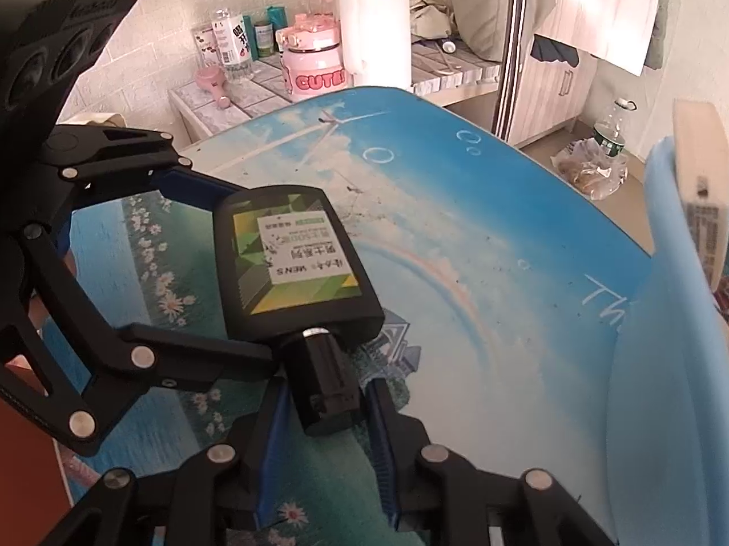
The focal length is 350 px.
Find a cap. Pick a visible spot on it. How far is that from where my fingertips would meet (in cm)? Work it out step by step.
Where the fingertips would meet: pixel (330, 392), depth ≈ 12.9 cm
Cap: pixel (324, 387), depth ≈ 10.8 cm
Forward = object depth - fingertip depth = 10.8 - 12.9 = -2.1 cm
Right of the fingertips ≈ -0.2 cm
Down from the fingertips ≈ -0.8 cm
Distance = √(forward² + right² + down²) = √((-2.1)² + (-0.2)² + (-0.8)²) = 2.3 cm
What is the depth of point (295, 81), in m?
0.483
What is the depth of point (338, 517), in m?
0.111
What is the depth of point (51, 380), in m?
0.070
